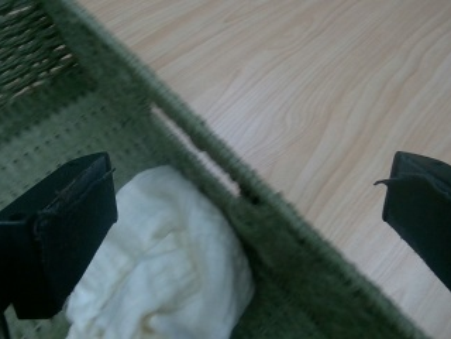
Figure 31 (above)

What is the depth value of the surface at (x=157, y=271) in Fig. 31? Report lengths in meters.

0.174 meters

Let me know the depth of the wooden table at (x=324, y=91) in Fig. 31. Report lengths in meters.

0.302 meters

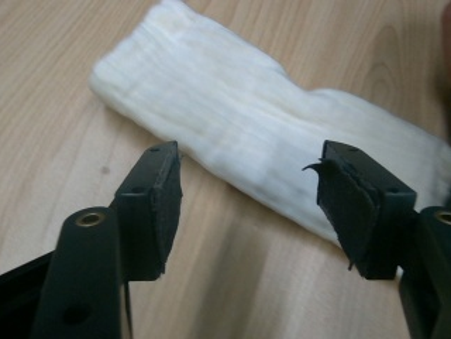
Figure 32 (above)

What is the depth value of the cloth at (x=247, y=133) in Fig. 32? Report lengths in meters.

0.148 meters

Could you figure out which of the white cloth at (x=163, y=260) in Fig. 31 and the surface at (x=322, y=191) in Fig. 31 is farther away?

the surface at (x=322, y=191) in Fig. 31

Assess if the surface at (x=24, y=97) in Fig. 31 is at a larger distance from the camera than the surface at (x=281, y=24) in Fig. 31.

no

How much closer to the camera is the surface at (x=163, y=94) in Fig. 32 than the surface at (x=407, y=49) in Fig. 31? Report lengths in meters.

0.181 meters

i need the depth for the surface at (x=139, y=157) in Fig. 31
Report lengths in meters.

0.258 meters

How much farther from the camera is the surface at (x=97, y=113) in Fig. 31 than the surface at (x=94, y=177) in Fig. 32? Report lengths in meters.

0.136 meters

